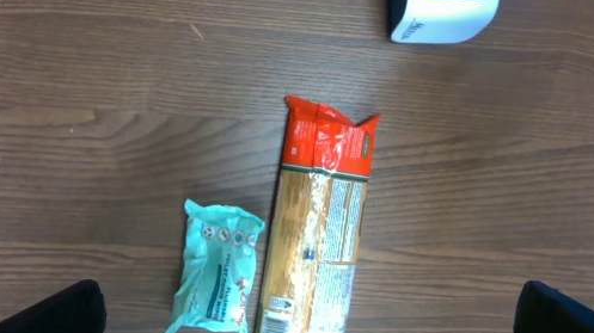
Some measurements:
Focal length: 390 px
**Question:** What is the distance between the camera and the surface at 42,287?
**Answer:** 35.5 centimeters

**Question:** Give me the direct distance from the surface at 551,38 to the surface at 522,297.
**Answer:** 44.1 centimeters

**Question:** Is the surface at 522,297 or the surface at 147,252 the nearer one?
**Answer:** The surface at 522,297

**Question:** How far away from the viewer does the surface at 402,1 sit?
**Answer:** 35.3 centimeters

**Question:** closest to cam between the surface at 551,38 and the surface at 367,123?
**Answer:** The surface at 367,123

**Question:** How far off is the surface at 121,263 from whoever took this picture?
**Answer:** 36.4 centimeters

